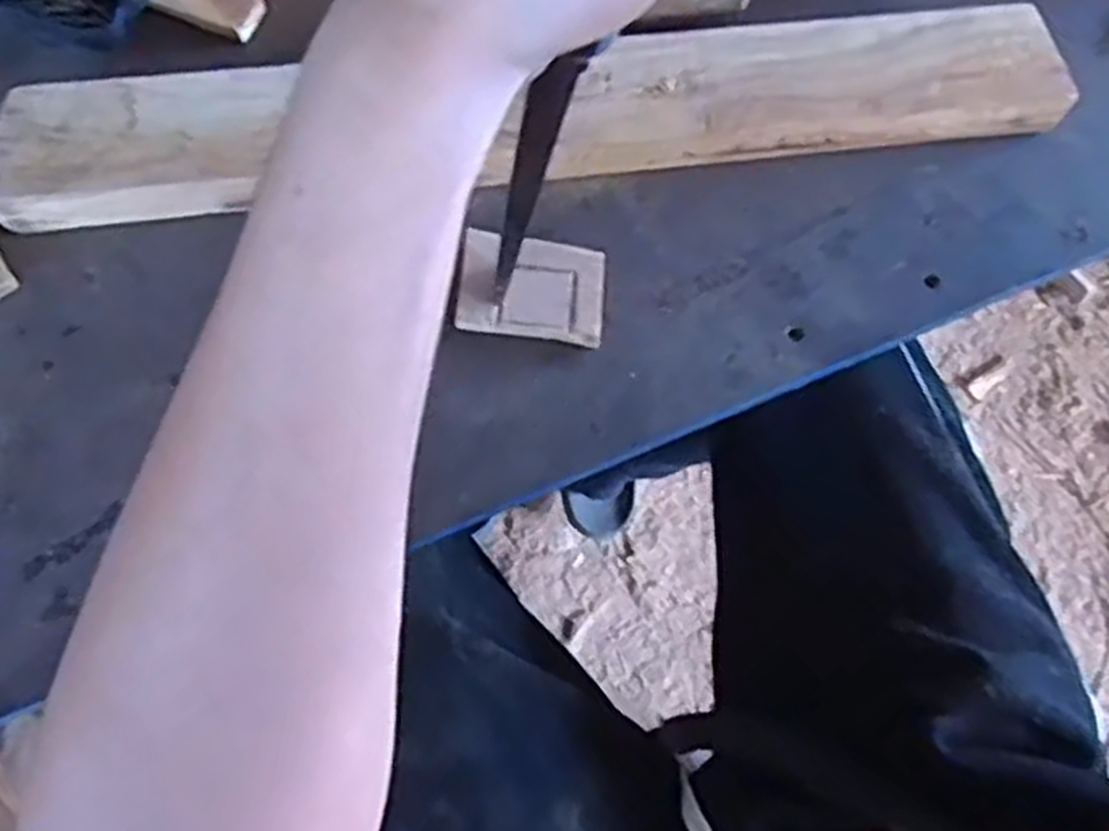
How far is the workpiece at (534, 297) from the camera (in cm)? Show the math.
Opposite edges: (459, 277), (603, 298)
Actual size: about 6.2 cm
Size in the image = sqrt((603 - 459)^2 + (298 - 277)^2) = 146 px
Focal length: about 950 px
Depth = focal length * actual size / size in the image = 950 * 6.2 / 146 = 40.3 cm
